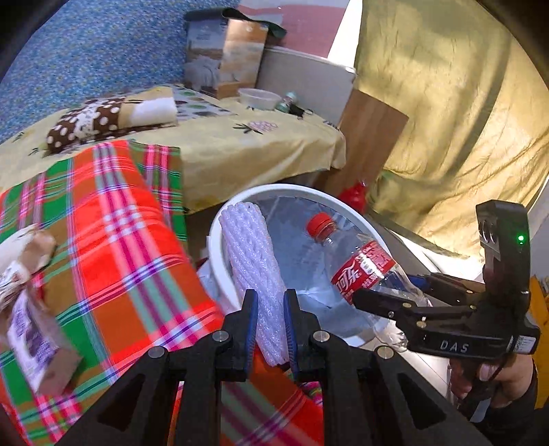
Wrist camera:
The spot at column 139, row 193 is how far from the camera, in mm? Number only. 223
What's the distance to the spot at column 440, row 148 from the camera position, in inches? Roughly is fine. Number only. 26
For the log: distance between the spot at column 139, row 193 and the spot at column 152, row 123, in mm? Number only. 466
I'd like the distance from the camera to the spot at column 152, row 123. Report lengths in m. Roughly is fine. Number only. 0.51
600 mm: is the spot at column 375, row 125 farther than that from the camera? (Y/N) Y
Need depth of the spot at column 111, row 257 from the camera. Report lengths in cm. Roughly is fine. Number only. 15
